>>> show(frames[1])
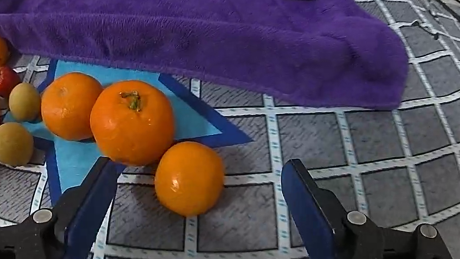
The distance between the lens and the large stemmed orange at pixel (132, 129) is 4.7 in.
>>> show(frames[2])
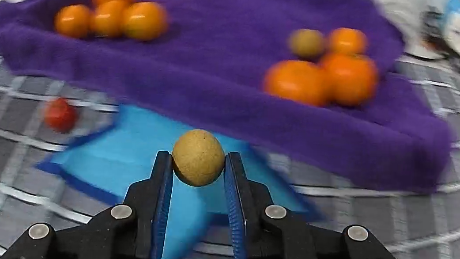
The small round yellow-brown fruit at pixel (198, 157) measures 0.9 in across.
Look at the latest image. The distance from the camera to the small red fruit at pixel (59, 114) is 6.3 in.
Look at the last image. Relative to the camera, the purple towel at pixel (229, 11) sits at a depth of 10.8 in.
